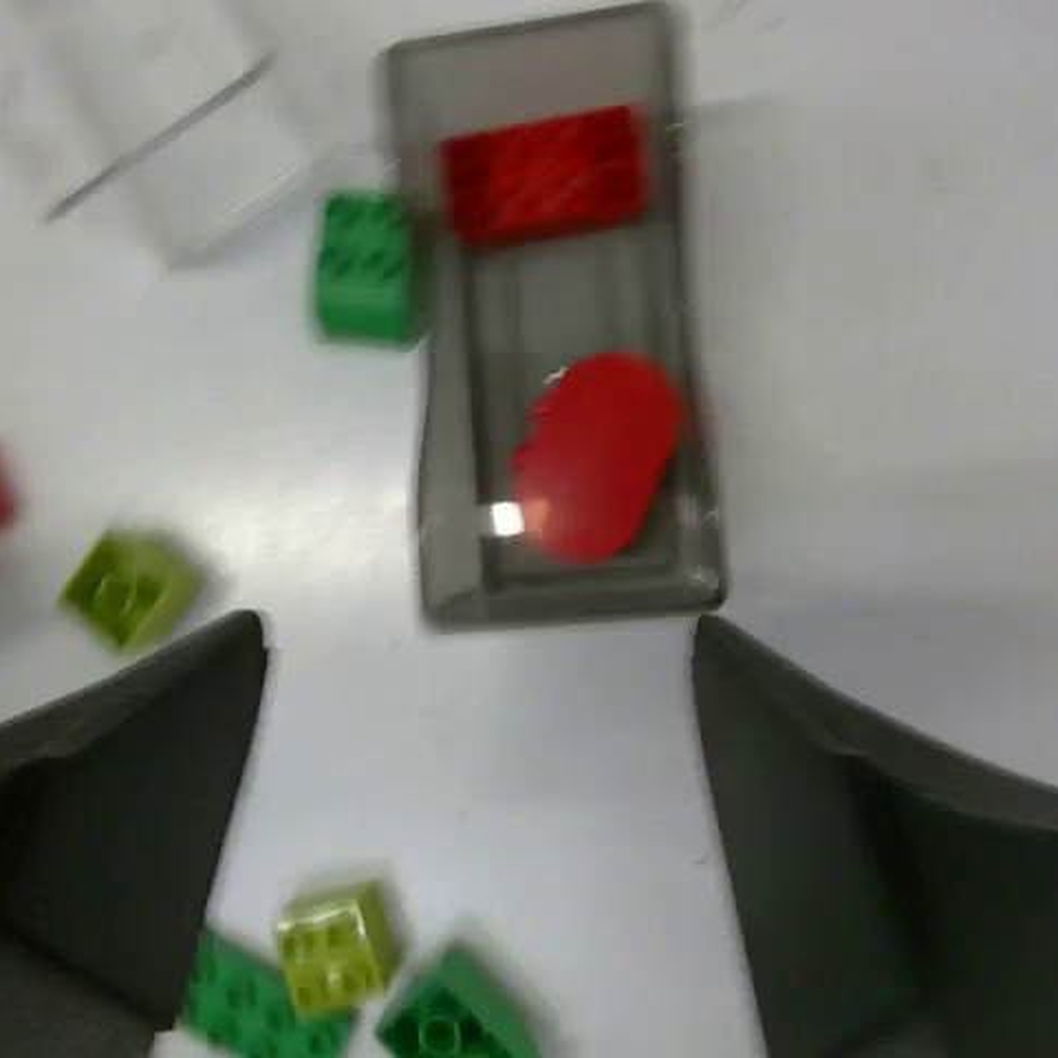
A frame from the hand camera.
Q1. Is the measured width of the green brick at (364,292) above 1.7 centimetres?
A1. yes

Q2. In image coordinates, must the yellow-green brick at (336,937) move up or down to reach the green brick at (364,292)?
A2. up

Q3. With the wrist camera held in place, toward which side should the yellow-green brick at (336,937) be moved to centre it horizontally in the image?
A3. right

